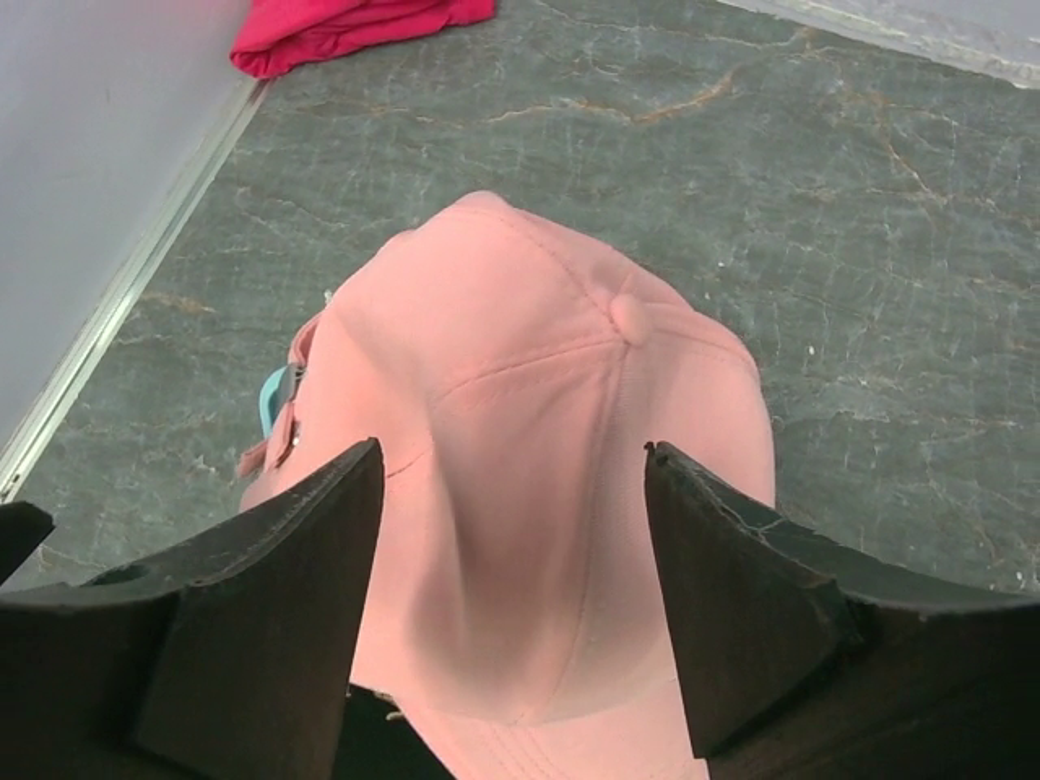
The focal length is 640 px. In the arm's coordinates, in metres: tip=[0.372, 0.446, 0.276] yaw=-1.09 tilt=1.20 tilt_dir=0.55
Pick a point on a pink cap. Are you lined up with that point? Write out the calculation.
Pink cap: at (511, 356)
Where the gripper would land if it went straight down: (511, 463)
Gap right in the picture ≈ 0.001 m
Gap up in the picture ≈ 0.023 m
Picture right, in the arm's axes = (cos(yaw), sin(yaw)) = (cos(-1.09), sin(-1.09)) = (0.462, -0.887)
Picture up, in the arm's axes = (-sin(yaw), cos(yaw)) = (0.887, 0.462)
Move = gap right × picture right + gap up × picture up = 0.001 × (0.462, -0.887) + 0.023 × (0.887, 0.462) = (0.021, 0.010) m
Target = tip + move = (0.372, 0.446) + (0.021, 0.010) = (0.393, 0.456) m
Length of the move = √(0.021² + 0.010²) = 0.023 m
Lined up (within 0.02 m)? 0.023 ≥ 0.02, so no
